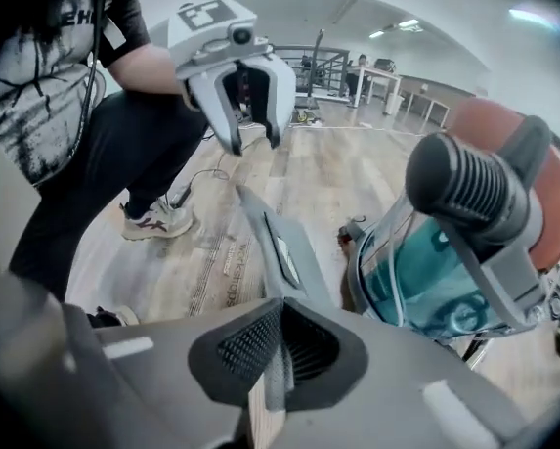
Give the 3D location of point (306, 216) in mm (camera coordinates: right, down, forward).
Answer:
(95, -28, 525)

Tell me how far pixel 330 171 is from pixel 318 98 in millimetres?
2726

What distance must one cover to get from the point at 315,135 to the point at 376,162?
0.506 meters

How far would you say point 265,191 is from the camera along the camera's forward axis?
2.027 ft

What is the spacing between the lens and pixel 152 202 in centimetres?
39.9

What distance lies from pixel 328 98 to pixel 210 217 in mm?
3173

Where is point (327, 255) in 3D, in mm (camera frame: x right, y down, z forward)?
(145, 95, 428)

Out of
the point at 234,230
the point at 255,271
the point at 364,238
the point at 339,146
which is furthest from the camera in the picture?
the point at 339,146

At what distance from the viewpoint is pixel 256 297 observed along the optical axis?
36.3 cm

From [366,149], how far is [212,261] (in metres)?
1.152

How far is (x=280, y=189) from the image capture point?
0.624 meters

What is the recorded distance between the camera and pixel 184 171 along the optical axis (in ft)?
2.562

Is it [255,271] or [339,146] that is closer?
[255,271]

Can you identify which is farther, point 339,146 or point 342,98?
point 342,98

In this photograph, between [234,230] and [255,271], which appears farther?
[234,230]

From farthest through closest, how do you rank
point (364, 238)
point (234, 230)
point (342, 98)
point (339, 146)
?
point (342, 98) > point (339, 146) > point (234, 230) > point (364, 238)

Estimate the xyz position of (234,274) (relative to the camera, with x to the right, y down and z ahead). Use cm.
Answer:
(-13.3, 14.4, 40.4)

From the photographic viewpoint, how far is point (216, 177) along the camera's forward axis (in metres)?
0.707

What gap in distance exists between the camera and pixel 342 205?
55.2 centimetres

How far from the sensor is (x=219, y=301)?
13.99 inches

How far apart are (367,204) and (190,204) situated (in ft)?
2.494

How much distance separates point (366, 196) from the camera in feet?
1.922

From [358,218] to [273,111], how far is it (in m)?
0.372
